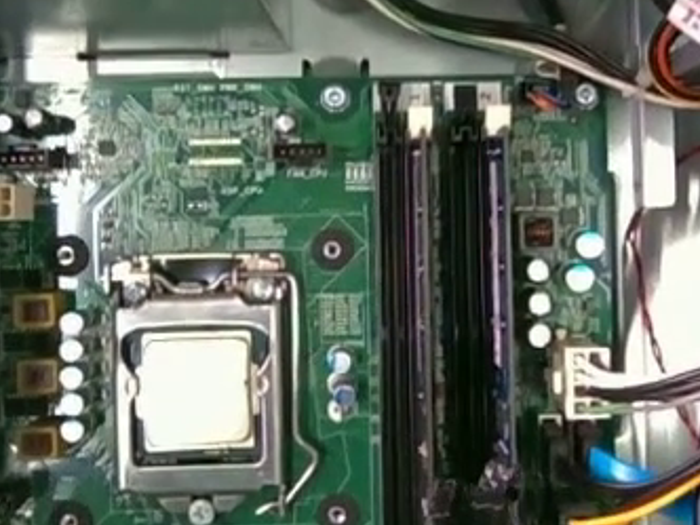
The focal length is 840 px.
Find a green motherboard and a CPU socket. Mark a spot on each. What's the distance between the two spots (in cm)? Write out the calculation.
Green motherboard: pixel (49, 483), depth ≈ 23.3 cm
CPU socket: pixel (203, 325), depth ≈ 23.2 cm
Difference in the image plane ≈ 6.3 cm
Depth difference = 23.3 - 23.2 = 0.1 cm
Total distance = √(difference in the image plane² + depth difference²) = √(6.3² + 0.1²) = 6.3 cm
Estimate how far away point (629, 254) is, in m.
0.253
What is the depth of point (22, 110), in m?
0.236
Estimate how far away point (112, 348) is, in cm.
23.1
